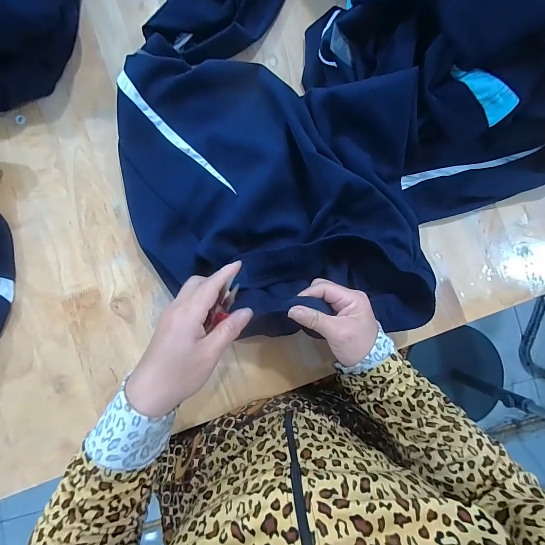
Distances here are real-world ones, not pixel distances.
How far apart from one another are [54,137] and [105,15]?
18.2cm

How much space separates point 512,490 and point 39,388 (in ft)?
1.695

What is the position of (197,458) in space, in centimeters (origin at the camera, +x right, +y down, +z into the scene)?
(-8.6, 21.4, 35.0)

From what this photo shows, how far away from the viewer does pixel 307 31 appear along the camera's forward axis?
411mm

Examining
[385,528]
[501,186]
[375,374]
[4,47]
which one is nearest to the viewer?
[385,528]

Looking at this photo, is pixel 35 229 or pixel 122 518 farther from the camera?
pixel 35 229

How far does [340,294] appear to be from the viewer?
305mm

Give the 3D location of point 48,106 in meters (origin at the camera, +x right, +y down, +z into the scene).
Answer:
(-0.296, -0.219, 0.394)

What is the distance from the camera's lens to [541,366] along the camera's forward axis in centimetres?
115.5

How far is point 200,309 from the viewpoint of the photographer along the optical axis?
25.5 centimetres

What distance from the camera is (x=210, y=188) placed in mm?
377

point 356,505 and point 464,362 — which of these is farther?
point 464,362

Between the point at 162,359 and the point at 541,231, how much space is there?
510mm

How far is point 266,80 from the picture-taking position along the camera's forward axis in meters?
0.373

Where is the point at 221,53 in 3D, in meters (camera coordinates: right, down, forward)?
(-0.068, -0.295, 0.401)

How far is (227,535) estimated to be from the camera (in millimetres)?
205

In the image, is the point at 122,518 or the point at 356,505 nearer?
the point at 356,505

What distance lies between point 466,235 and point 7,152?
24.42 inches

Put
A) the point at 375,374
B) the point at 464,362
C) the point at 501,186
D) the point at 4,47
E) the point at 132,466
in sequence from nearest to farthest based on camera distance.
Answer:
the point at 132,466 → the point at 375,374 → the point at 4,47 → the point at 501,186 → the point at 464,362

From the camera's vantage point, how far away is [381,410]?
0.319m

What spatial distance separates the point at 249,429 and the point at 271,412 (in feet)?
0.102

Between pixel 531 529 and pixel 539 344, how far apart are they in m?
1.270

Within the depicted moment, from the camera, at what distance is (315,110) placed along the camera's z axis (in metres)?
0.369
